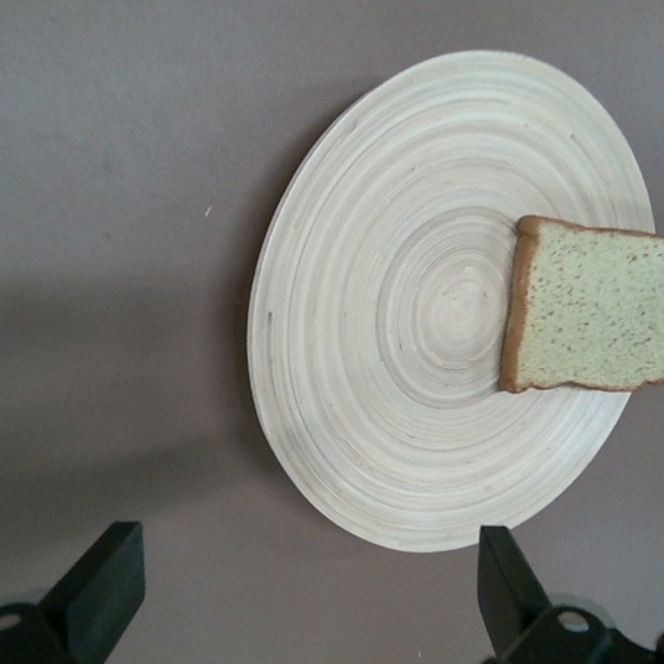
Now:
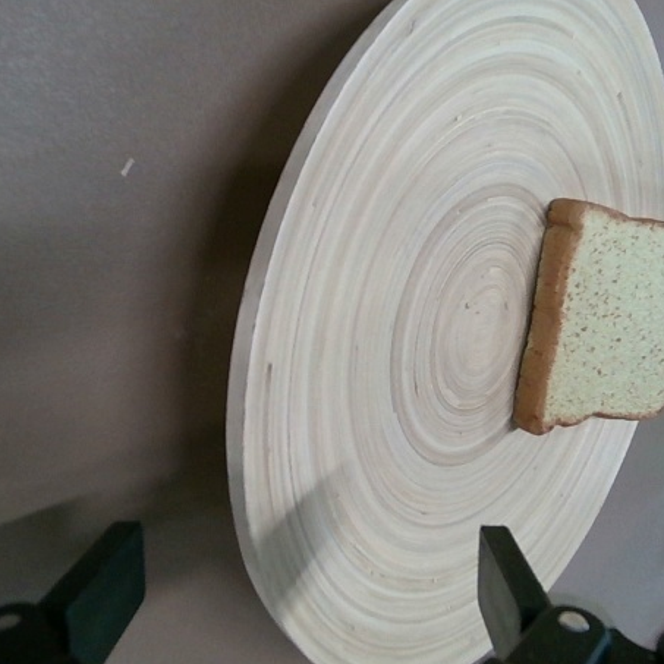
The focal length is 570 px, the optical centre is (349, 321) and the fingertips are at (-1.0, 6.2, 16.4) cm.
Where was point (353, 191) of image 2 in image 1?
[328, 218]
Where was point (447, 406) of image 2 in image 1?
[432, 364]
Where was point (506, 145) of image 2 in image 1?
[466, 181]
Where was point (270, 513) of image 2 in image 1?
[274, 399]
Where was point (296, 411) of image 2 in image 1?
[294, 344]
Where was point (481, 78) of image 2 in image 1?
[431, 141]
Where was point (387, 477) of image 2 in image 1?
[376, 403]
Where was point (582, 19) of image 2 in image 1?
[516, 92]
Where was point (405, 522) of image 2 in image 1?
[392, 438]
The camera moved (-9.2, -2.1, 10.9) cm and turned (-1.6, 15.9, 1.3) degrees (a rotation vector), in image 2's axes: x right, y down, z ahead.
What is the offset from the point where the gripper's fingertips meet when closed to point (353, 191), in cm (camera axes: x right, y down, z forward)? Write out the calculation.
Same point in image 1: (328, 218)
Lens distortion: small
Without the rotation = (328, 218) rotated by (1.6, -15.9, -1.3) degrees = (160, 198)
Disparity in x = 160 - 353 = -193 px
Pixels from centre = 160 - 349 = -189 px
Depth = (focal length * move right - pixels from centre * move ahead) / disparity = (570 * (-9.2) - (-189) * 10.9) / (-193) = (-5244 - (-2060.1)) / (-193) = -3183.9 / (-193) = 16.5 cm
Right of the camera = (x - centre x) * depth / focal length = (353 - 349) * 16.5 / 570 = 0.1 cm
Down from the camera = (y - centre y) * depth / focal length = (191 - 321) * 16.5 / 570 = -3.8 cm
Offset = (right, down, depth) - fingertips = (0.1, -3.8, 16.5) - (-1.0, 6.2, 16.4) = (1.1, -10.0, 0.1) cm
If I closed now, would that point be between the fingertips? no
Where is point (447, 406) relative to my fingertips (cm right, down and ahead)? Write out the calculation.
Same point in image 1: (432, 364)
Lens distortion: small
Without the rotation = (432, 364) rotated by (1.6, -15.9, -1.3) degrees = (274, 348)
Disparity in x = 274 - 447 = -173 px
Pixels from centre = 274 - 349 = -75 px
Depth = (focal length * move right - pixels from centre * move ahead) / disparity = (570 * (-9.2) - (-75) * 10.9) / (-173) = (-5244 - (-817.5)) / (-173) = -4426.5 / (-173) = 25.6 cm
Right of the camera = (x - centre x) * depth / focal length = (447 - 349) * 25.6 / 570 = 4.4 cm
Down from the camera = (y - centre y) * depth / focal length = (406 - 321) * 25.6 / 570 = 3.8 cm
Offset = (right, down, depth) - fingertips = (4.4, 3.8, 25.6) - (-1.0, 6.2, 16.4) = (5.4, -2.4, 9.2) cm
If I closed now, would that point be between the fingertips? no
